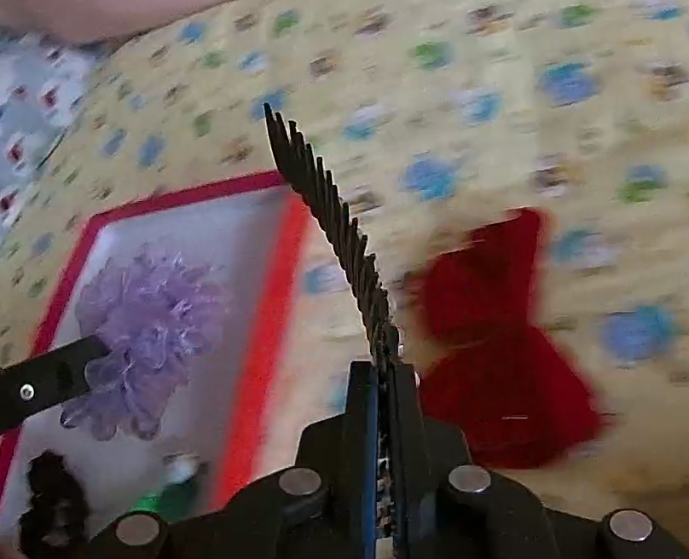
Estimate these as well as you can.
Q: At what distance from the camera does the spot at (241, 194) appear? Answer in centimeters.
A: The camera is 35 cm from the spot at (241, 194).
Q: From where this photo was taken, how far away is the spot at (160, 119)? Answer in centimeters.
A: About 46 cm.
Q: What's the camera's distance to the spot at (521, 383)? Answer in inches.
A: It's about 8 in away.
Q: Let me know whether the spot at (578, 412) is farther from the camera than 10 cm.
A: Yes.
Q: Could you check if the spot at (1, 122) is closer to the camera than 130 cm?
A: Yes.
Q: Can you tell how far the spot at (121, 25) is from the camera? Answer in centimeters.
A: Somewhere near 52 cm.
